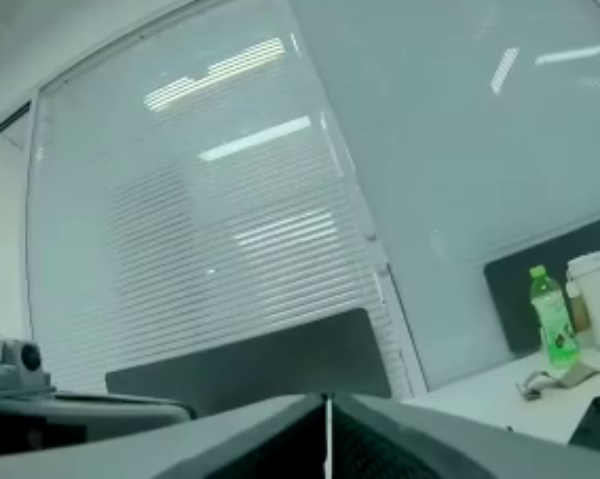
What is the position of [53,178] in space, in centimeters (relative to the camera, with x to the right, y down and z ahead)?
(-99.8, -24.7, 112.1)

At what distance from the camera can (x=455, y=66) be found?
0.87 metres

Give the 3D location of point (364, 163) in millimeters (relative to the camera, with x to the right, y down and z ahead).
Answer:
(177, -212, 857)

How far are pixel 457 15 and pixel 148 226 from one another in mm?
1269

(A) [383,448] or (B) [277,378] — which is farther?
(B) [277,378]

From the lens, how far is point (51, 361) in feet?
3.09

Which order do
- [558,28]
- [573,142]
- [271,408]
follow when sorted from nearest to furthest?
[271,408] → [573,142] → [558,28]

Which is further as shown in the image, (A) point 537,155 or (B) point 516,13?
(B) point 516,13

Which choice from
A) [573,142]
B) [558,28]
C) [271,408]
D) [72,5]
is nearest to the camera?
[271,408]

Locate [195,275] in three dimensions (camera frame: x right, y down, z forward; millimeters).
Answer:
(-300, 102, 895)

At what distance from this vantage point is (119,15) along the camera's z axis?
1.24 meters

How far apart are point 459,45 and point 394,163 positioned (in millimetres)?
510

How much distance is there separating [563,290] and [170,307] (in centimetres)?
106.2

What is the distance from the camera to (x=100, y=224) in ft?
3.32

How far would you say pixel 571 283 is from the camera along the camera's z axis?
0.50 m

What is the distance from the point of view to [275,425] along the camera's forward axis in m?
0.09

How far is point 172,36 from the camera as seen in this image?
1.16 meters

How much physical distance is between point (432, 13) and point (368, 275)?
948 millimetres

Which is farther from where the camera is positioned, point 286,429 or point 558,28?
point 558,28

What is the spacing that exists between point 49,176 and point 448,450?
1540 mm

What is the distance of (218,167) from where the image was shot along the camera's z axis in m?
0.96

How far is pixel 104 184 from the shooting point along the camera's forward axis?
3.436 ft

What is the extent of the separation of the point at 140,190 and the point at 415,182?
33.83 inches
